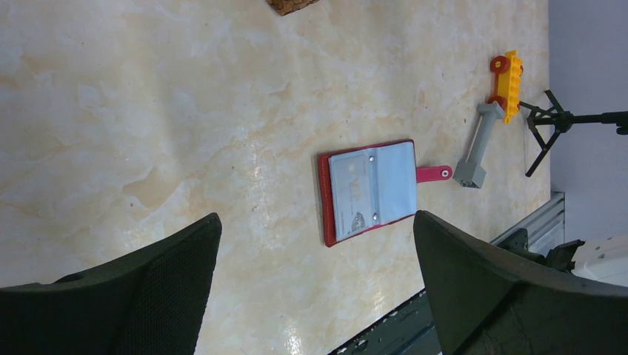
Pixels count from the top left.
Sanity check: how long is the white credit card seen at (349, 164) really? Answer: 96 mm.
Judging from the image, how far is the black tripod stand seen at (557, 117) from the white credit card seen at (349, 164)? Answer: 455 mm
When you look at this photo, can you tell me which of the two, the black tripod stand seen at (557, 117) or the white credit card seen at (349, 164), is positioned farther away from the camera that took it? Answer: the black tripod stand
